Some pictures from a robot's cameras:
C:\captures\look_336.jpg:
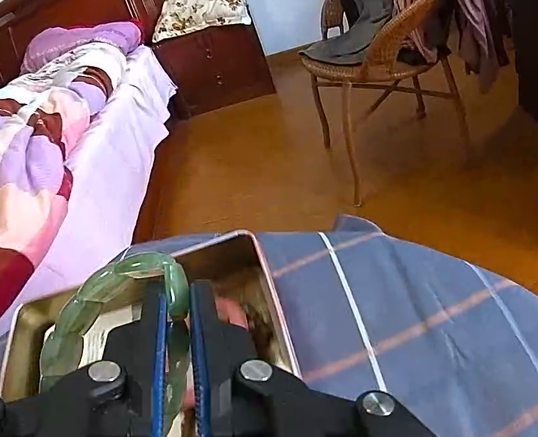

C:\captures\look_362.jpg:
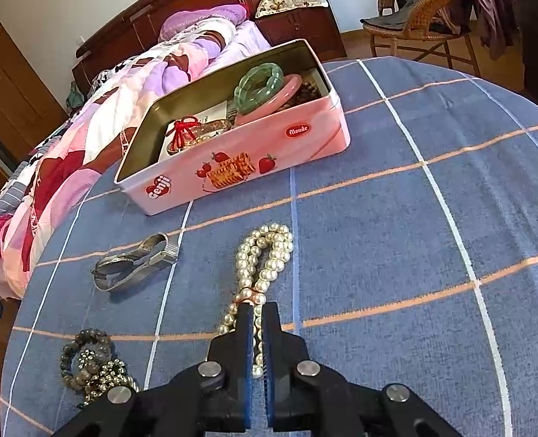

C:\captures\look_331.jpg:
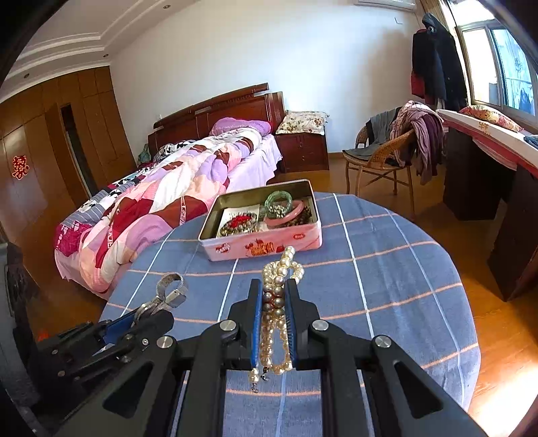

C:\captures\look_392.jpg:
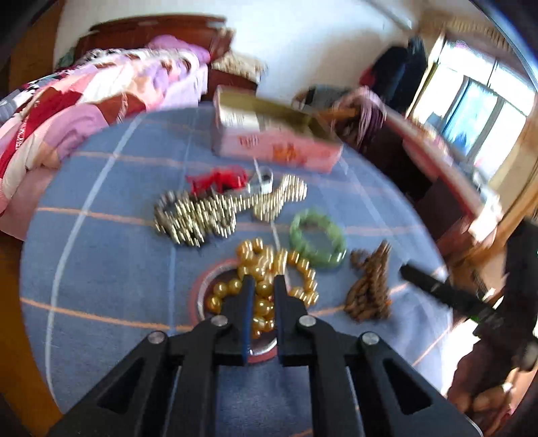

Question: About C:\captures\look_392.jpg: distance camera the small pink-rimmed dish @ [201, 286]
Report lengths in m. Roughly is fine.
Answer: Around 0.13 m

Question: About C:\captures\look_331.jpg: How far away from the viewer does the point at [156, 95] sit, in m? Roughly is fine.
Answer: Around 2.23 m

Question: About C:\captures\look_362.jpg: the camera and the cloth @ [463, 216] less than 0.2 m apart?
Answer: Yes

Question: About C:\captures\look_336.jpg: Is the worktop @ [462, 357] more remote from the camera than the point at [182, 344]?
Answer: Yes

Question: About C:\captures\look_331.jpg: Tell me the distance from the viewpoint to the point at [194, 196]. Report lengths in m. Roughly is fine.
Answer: Around 0.80 m

